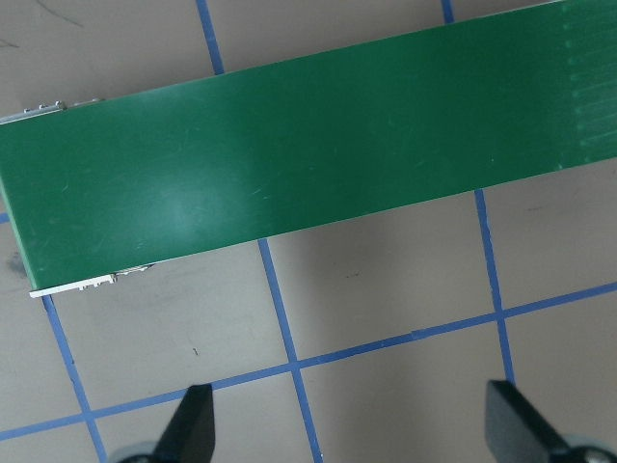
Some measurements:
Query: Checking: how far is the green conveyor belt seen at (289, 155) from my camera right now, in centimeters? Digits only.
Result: 40.3
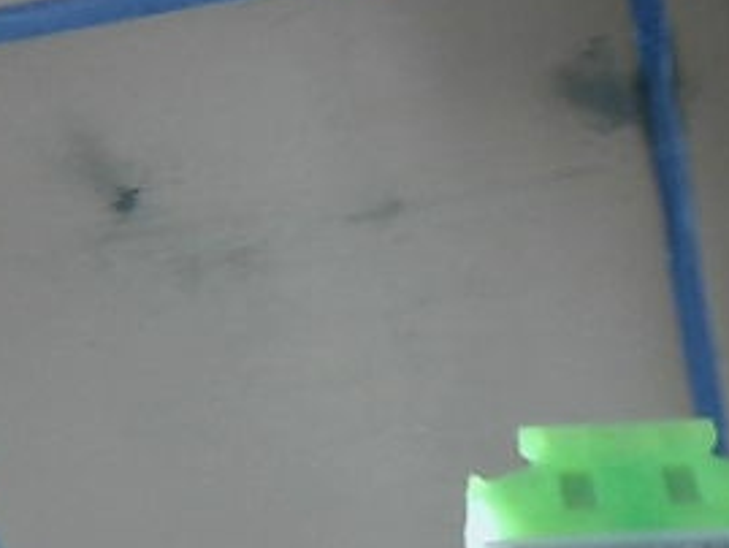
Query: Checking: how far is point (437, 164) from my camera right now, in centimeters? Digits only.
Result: 38.3
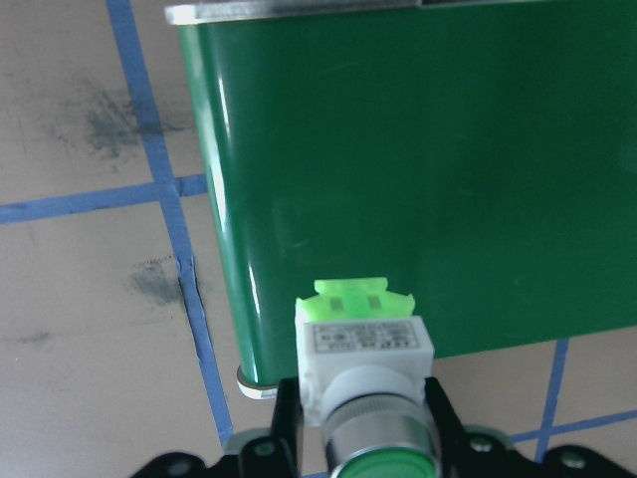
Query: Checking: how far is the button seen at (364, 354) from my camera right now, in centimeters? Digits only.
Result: 12.4
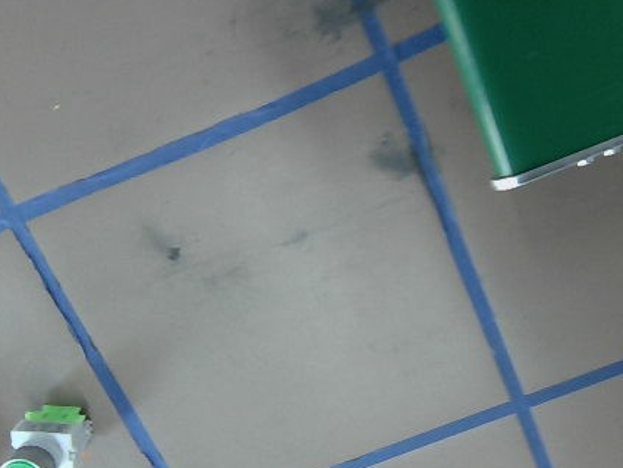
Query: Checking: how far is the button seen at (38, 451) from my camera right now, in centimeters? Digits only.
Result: 40.6
